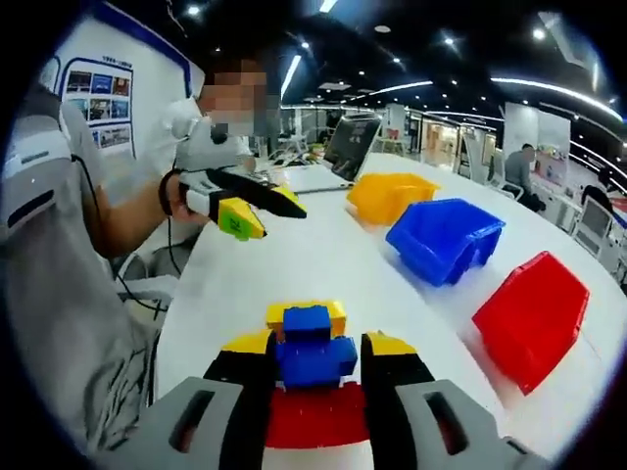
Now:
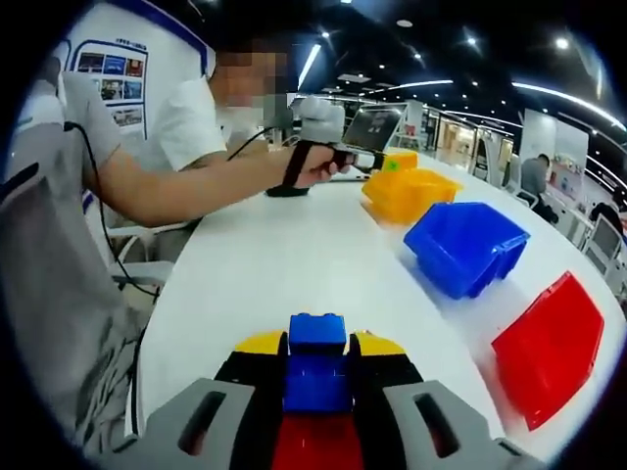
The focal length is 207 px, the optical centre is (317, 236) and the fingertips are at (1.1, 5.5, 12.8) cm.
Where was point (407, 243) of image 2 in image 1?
[389, 241]
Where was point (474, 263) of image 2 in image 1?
[451, 253]
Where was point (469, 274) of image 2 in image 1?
[448, 263]
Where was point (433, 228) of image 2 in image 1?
[412, 226]
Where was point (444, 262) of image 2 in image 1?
[423, 255]
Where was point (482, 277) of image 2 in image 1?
[457, 264]
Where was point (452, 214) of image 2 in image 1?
[428, 212]
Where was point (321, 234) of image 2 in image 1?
[311, 240]
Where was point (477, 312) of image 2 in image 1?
[459, 296]
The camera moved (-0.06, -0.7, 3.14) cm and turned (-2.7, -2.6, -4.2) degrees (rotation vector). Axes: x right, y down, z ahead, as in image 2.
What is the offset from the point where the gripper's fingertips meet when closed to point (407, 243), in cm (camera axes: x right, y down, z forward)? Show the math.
In image 1: (389, 241)
Lens distortion: small
With the camera's turn undone = (389, 241) rotated by (2.7, 2.6, 4.2) degrees = (399, 237)
Shift in x = 399 - 407 = -8 px, too small to triangulate
Depth by eye ≈ 25.2 cm
Right of the camera ≈ 11.6 cm
Down from the camera ≈ 0.9 cm
Offset = (right, down, depth) - fingertips = (11.6, 0.9, 25.2) - (1.1, 5.5, 12.8) = (10.5, -4.6, 12.4) cm
If I closed now, would that point be between the fingertips? no
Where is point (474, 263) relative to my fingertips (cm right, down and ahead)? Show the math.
In image 1: (451, 253)
Lens distortion: too large to triangulate
Depth by eye ≈ 16.7 cm
Right of the camera ≈ 16.1 cm
Down from the camera ≈ 2.9 cm
Offset = (right, down, depth) - fingertips = (16.1, 2.9, 16.7) - (1.1, 5.5, 12.8) = (15.0, -2.6, 3.9) cm
If I closed now, would that point be between the fingertips? no
